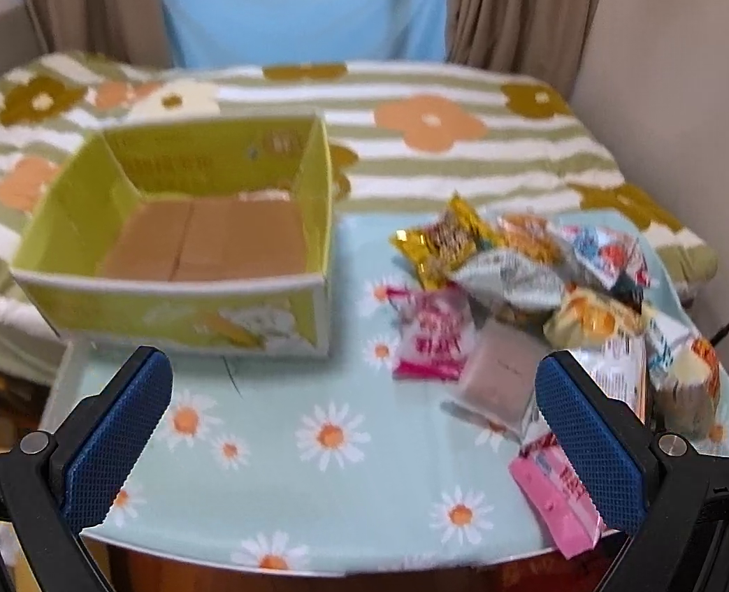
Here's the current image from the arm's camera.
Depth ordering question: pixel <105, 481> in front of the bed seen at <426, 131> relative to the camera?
Yes

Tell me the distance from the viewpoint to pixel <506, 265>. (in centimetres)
About 38 centimetres

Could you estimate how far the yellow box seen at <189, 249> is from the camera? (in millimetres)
About 495 millimetres

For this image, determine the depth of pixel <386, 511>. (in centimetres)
About 32 centimetres

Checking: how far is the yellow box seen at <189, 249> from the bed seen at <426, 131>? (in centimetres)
About 74 centimetres

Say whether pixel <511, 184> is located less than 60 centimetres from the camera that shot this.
No

